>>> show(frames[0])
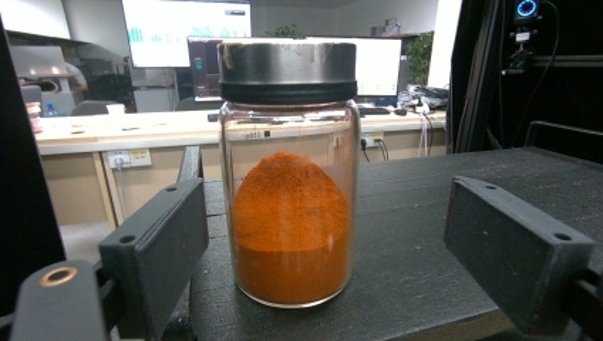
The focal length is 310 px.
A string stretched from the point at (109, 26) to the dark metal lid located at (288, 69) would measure 5.85 m.
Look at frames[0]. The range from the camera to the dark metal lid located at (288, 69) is 0.13 m.
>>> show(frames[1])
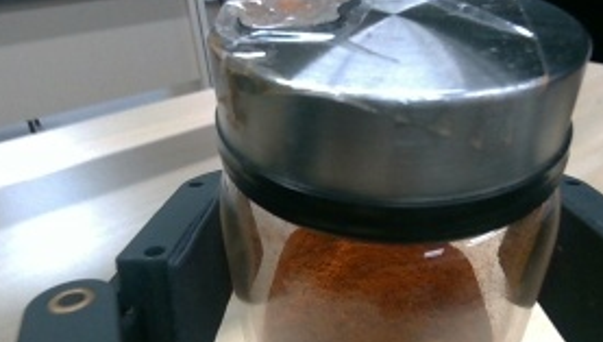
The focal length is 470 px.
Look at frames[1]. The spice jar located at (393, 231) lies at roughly 0.06 m from the camera.
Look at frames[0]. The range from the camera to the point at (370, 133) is 1.61 m.
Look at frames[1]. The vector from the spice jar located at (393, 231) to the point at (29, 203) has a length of 0.26 m.
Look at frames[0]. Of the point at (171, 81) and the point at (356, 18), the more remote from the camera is the point at (356, 18).
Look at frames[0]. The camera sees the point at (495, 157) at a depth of 0.37 m.
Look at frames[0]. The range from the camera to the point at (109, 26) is 4.70 m.
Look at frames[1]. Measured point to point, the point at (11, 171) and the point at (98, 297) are 0.29 m apart.
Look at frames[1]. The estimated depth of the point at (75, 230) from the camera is 0.24 m.
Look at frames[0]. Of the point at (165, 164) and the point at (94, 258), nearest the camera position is the point at (165, 164).
